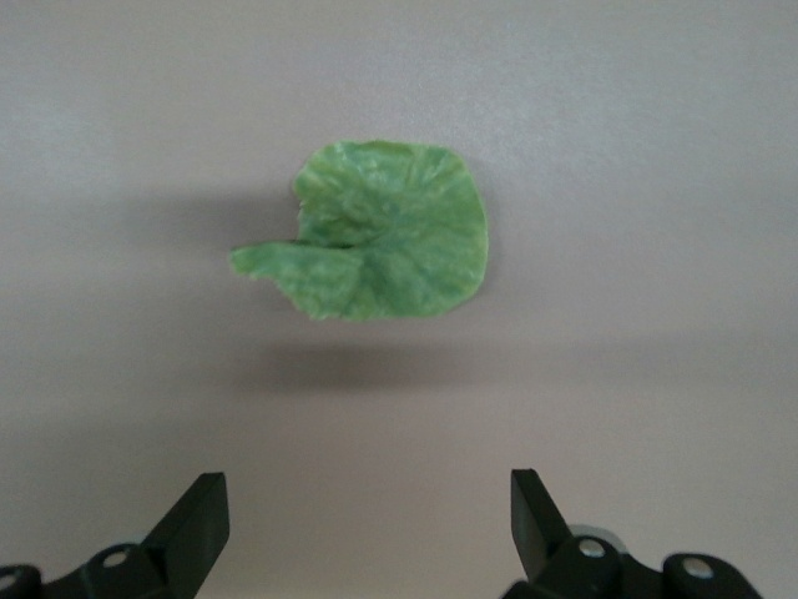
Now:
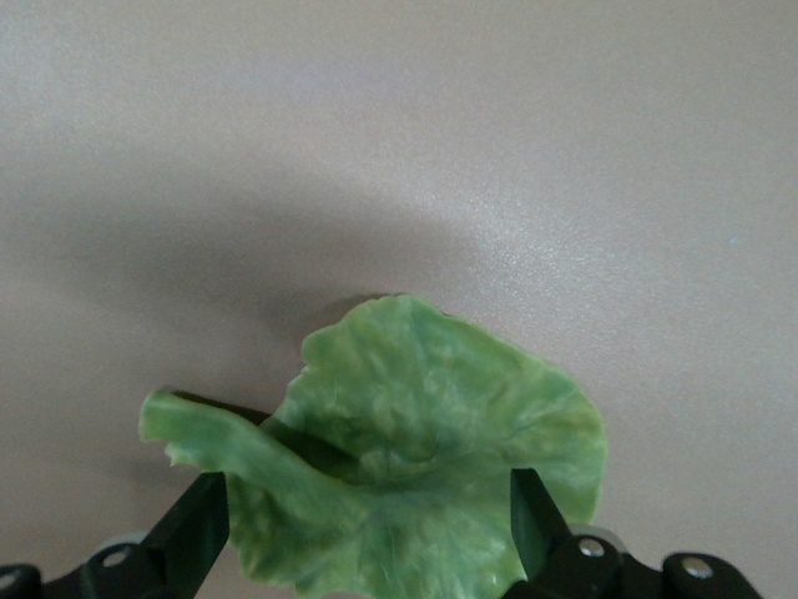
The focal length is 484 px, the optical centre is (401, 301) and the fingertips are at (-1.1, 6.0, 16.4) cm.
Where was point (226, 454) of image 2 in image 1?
[279, 262]
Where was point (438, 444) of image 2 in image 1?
[386, 214]
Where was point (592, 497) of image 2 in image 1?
[481, 205]
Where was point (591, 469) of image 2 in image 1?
[469, 190]
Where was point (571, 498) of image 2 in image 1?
[467, 209]
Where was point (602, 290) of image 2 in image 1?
[445, 89]
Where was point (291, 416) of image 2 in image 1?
[305, 232]
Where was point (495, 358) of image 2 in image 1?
[398, 154]
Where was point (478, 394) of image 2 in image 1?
[398, 178]
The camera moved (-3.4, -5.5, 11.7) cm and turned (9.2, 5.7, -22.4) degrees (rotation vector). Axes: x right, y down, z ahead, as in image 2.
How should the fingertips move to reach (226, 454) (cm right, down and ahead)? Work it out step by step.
In image 1: (279, 262)
Lens distortion: small
Corrected for the turn = (279, 262) rotated by (-9.2, -5.7, 22.4) degrees = (238, 284)
Parallax in y = 284 - 454 = -170 px
Pixels from centre = 284 - 301 = -17 px
Depth = (focal length · move down - pixels from centre · move ahead) / parallax = (484 · (-5.5) - (-17) · 11.7) / (-170) = (-2662 - (-198.9)) / (-170) = -2463.1 / (-170) = 14.5 cm
Right of the camera = (x - centre x) · depth / focal length = (226 - 401) · 14.5 / 484 = -5.2 cm
Down from the camera = (y - centre y) · depth / focal length = (454 - 301) · 14.5 / 484 = 4.6 cm
Offset = (right, down, depth) - fingertips = (-5.2, 4.6, 14.5) - (-1.1, 6.0, 16.4) = (-4.1, -1.4, -1.9) cm
Between the fingers? maybe
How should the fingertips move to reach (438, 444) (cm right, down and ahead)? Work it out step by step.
In image 1: (386, 214)
Lens distortion: small
Corrected for the turn = (386, 214) rotated by (-9.2, -5.7, 22.4) degrees = (358, 282)
Parallax in y = 282 - 444 = -162 px
Pixels from centre = 282 - 301 = -19 px
Depth = (focal length · move down - pixels from centre · move ahead) / parallax = (484 · (-5.5) - (-19) · 11.7) / (-162) = (-2662 - (-222.3)) / (-162) = -2439.7 / (-162) = 15.1 cm
Right of the camera = (x - centre x) · depth / focal length = (438 - 401) · 15.1 / 484 = 1.2 cm
Down from the camera = (y - centre y) · depth / focal length = (444 - 301) · 15.1 / 484 = 4.5 cm
Offset = (right, down, depth) - fingertips = (1.2, 4.5, 15.1) - (-1.1, 6.0, 16.4) = (2.3, -1.5, -1.3) cm
Between the fingers? maybe
